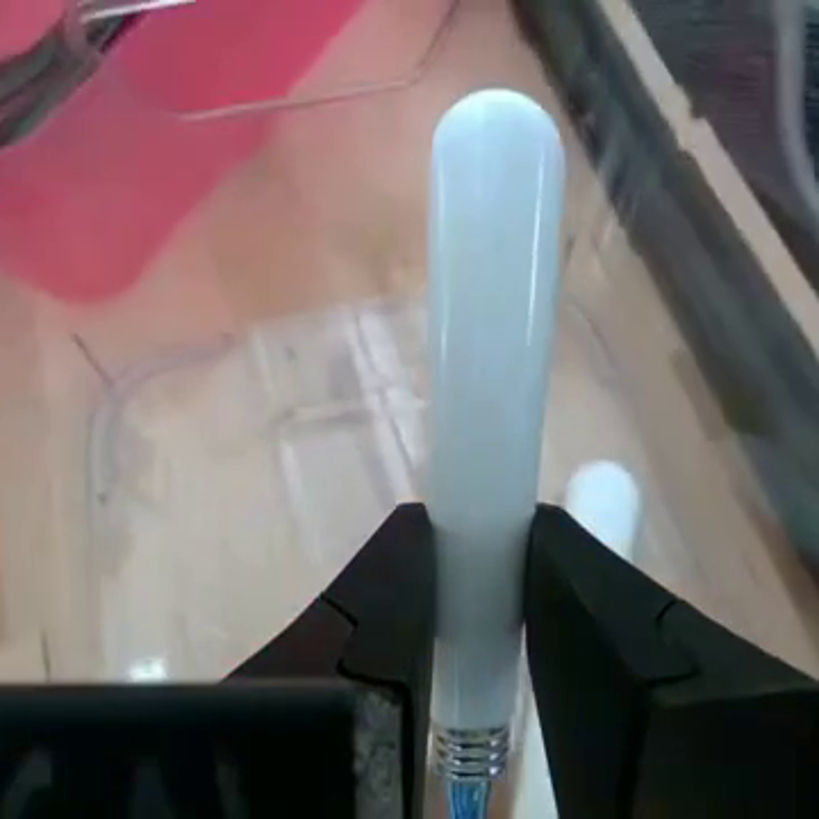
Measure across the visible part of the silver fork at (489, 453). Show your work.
True span ≈ 1.5 cm
Edge pixels: (428, 452), (539, 455)
Span in pixels = √((539 - 428)² + (455 - 452)²) = 111 px
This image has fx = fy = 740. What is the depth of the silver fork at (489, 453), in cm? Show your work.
Depth = focal length × true span / span in pixels = 740 × 1.5 / 111 = 10.0 cm
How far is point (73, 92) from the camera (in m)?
0.257
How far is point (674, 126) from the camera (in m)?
0.227
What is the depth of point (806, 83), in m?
0.629
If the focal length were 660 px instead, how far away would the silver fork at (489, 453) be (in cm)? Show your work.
Depth = focal length × true span / span in pixels = 660 × 1.5 / 111 = 8.9 cm
